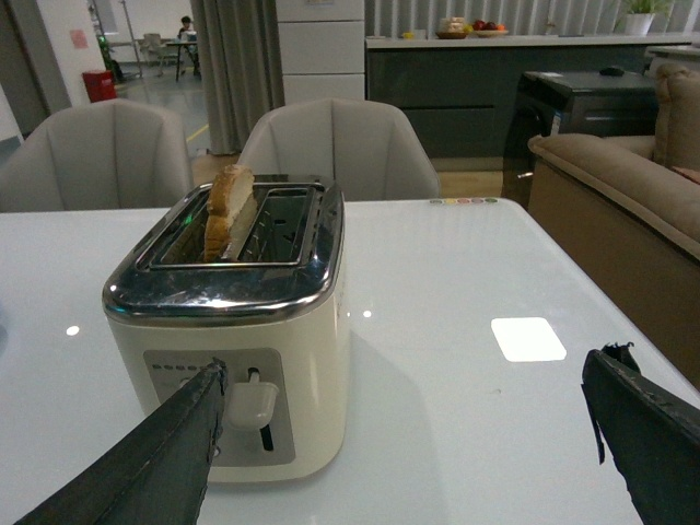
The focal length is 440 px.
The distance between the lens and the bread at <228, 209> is 33 centimetres.
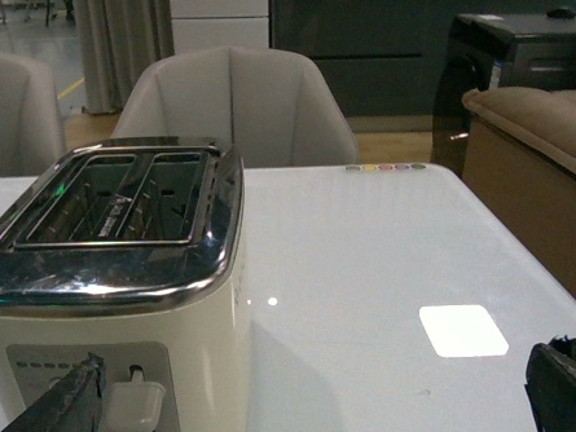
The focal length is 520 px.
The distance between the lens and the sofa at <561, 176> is 129 centimetres.
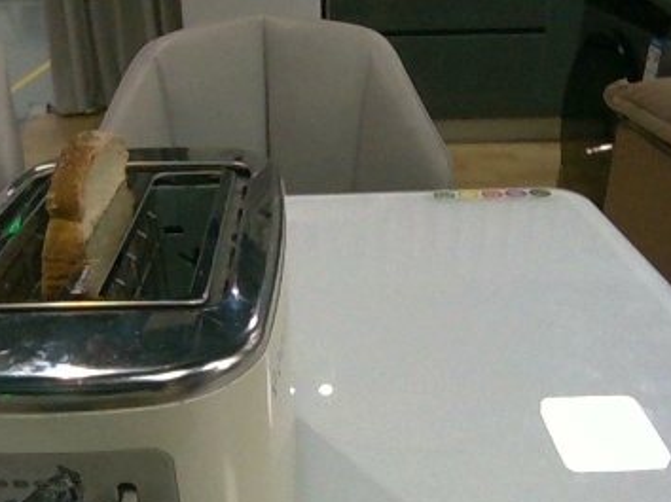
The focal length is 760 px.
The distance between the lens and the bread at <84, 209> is 33 centimetres.
